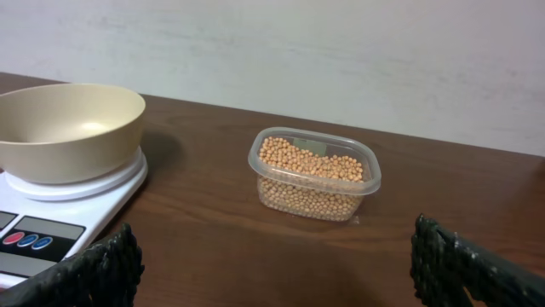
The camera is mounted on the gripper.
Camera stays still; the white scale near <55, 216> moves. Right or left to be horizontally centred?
right
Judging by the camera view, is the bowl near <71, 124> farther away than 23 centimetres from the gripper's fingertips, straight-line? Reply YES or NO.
YES
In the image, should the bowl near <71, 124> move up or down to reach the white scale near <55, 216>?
down
